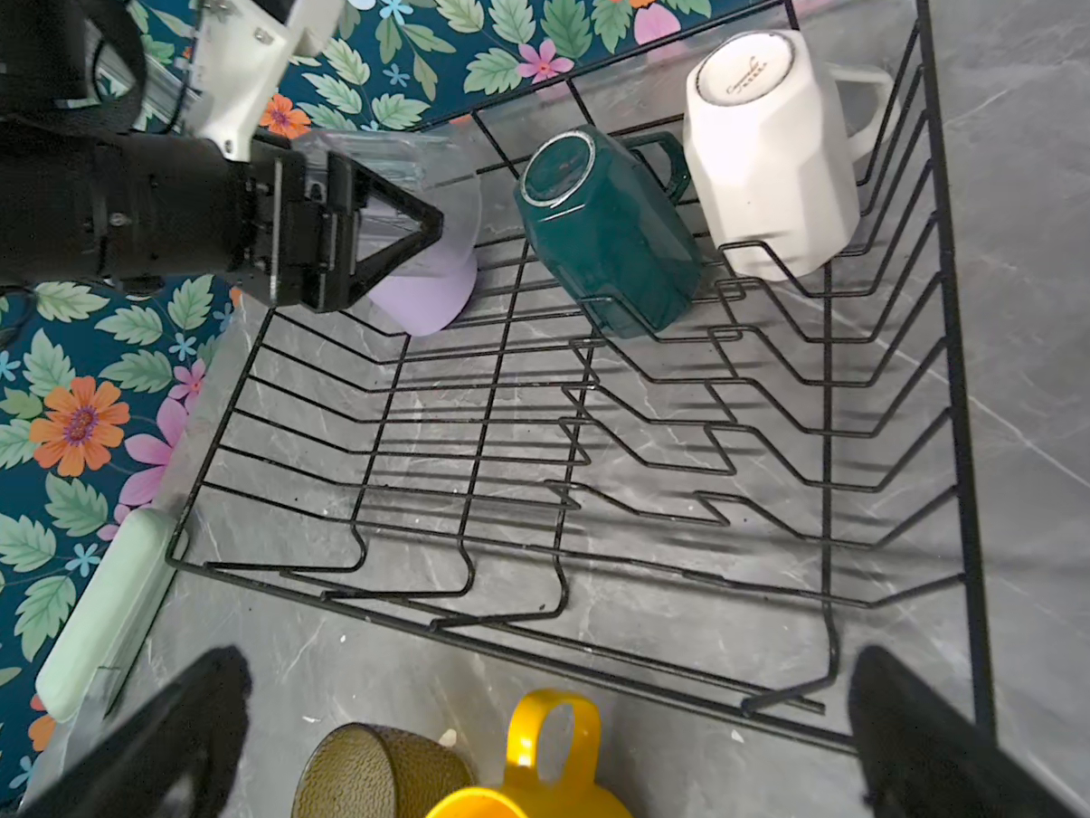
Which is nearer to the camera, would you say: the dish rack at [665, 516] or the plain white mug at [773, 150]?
the plain white mug
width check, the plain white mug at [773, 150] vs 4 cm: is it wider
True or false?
true
